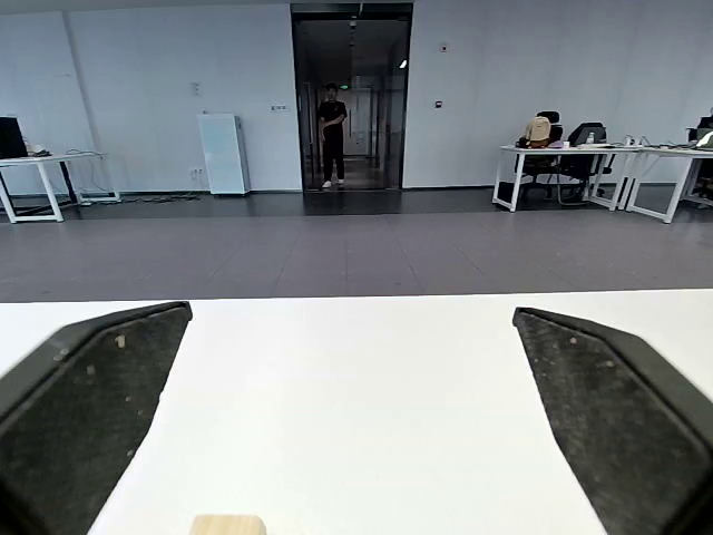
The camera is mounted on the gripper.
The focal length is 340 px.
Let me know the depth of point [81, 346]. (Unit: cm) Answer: 6 centimeters
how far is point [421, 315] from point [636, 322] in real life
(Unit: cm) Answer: 24 centimeters
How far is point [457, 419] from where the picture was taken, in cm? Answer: 26 centimeters
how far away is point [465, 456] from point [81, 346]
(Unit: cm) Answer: 24 centimeters
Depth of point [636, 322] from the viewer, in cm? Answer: 39 centimeters
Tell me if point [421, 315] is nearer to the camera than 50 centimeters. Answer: yes
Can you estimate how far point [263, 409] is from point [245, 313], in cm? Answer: 16 centimeters
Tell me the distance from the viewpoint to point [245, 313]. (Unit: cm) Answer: 41 centimeters
